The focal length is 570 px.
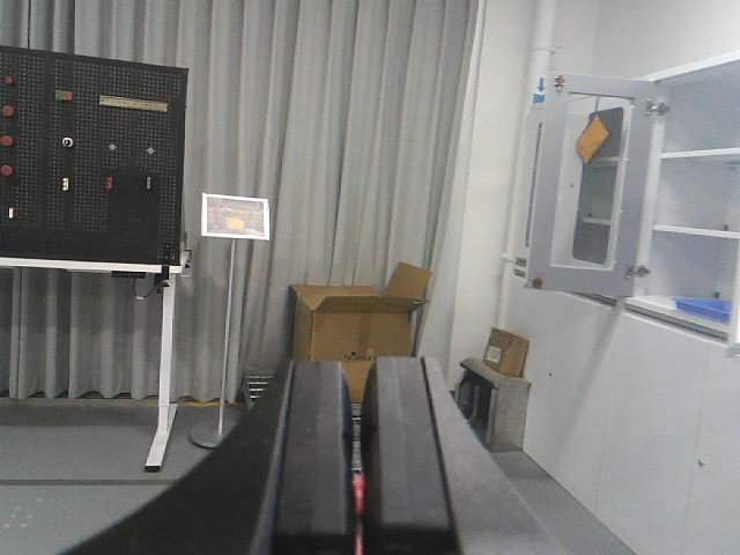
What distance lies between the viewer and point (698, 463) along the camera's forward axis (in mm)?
1833

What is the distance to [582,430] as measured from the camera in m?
2.413

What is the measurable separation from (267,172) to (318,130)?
36.3cm

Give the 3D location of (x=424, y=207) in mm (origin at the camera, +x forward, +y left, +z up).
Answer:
(3181, -385, 250)

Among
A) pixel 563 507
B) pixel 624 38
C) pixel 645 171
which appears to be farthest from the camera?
pixel 624 38

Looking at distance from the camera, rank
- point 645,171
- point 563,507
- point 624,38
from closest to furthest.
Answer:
point 645,171 → point 563,507 → point 624,38

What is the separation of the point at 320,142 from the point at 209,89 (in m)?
0.621

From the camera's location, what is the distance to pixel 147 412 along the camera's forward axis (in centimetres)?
285.7

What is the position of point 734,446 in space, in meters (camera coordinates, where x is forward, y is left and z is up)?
(1.707, -1.126, -0.578)

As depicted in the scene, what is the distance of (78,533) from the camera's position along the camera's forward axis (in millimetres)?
1867

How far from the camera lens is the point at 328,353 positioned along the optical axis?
2.590m

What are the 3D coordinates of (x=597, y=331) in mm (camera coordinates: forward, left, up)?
(2350, -986, -323)

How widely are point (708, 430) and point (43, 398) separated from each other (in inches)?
114.11

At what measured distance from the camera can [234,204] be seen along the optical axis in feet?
8.398

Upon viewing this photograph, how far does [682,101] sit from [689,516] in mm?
1451

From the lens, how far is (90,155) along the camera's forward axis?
218.7 cm

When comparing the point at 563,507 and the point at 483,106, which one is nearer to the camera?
the point at 563,507

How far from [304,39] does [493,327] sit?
1.805 m

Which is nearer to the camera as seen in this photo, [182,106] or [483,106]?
[182,106]

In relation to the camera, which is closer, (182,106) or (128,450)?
(182,106)

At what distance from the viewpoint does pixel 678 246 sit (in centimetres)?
226.4

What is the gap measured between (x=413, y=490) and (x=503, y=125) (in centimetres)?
326.4

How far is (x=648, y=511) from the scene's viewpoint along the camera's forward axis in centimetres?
203.0
